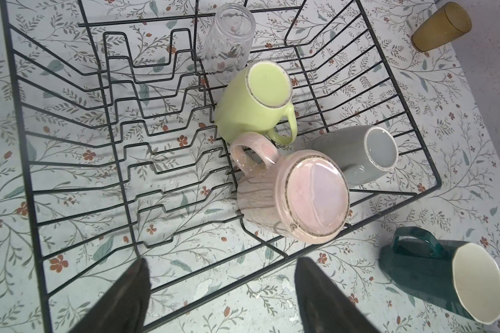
In a depth map where nearer surfaces are rendered brighter, which of the amber tumbler or the grey mug located at (x=362, y=148) would appear brighter? the grey mug
Starting a slow downward pan at the top of the picture, which would a viewer see before the other: the amber tumbler or the yellow-green mug located at (x=254, y=103)? the amber tumbler
Of the amber tumbler and the yellow-green mug located at (x=254, y=103), is the yellow-green mug located at (x=254, y=103) the one that isn't nearer the camera? no
If columns are counted from the image's left edge, is the amber tumbler's column number minus the yellow-green mug located at (x=254, y=103)'s negative or positive? positive
Which horizontal direction in the camera image points from the amber tumbler toward the yellow-green mug located at (x=254, y=103): left or right? left
